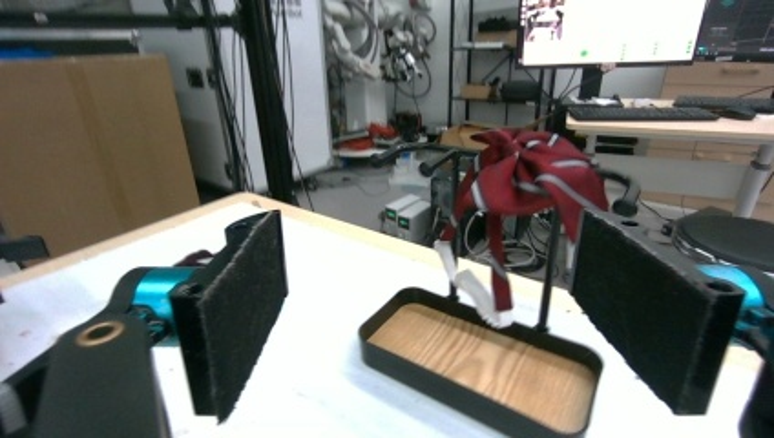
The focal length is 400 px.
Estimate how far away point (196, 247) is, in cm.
59.6
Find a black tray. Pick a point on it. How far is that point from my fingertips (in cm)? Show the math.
Where the fingertips would meet: pixel (418, 241), depth ≈ 11.2 cm
Black tray: pixel (481, 362), depth ≈ 35.7 cm
Ahead = object depth - fingertip depth = 35.7 - 11.2 = 24.5 cm
Right of the fingertips ≈ 7.6 cm
Down from the fingertips ≈ 12.4 cm
Straight-line distance = √(ahead² + right² + down²) = √(24.5² + 7.6² + 12.4²) = 28.5 cm
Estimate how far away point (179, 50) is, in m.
2.084
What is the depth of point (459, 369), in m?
0.351
